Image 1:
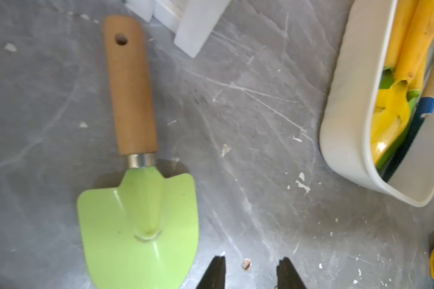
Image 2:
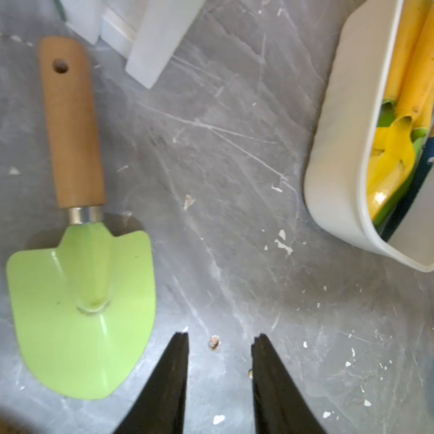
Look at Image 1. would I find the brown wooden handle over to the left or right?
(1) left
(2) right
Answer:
(1)
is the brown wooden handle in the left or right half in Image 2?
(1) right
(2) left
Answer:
(2)
